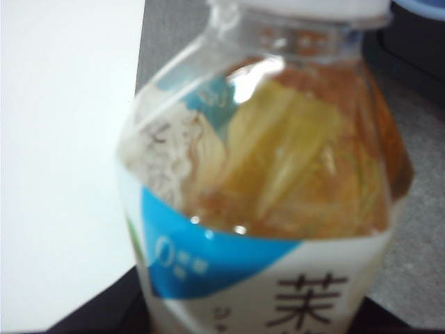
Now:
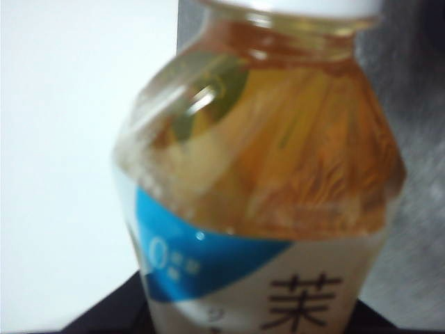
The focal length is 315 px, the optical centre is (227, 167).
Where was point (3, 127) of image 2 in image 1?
out of view
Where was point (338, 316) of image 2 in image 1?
on the gripper
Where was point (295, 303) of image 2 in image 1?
on the gripper
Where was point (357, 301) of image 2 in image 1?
on the gripper
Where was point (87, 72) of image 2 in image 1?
[42, 87]
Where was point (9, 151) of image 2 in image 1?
out of view
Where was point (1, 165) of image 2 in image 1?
out of view
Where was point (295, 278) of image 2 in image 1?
on the gripper
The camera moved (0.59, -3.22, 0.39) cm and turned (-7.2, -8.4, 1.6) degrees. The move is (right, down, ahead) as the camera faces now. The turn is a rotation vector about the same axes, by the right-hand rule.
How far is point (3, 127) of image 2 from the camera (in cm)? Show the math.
Match in image 1: out of view, so can't triangulate
Depth ≈ 55.1 cm
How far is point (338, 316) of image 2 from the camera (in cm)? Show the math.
Match in image 1: it moves with the camera, so can't triangulate
Depth ≈ 7.0 cm
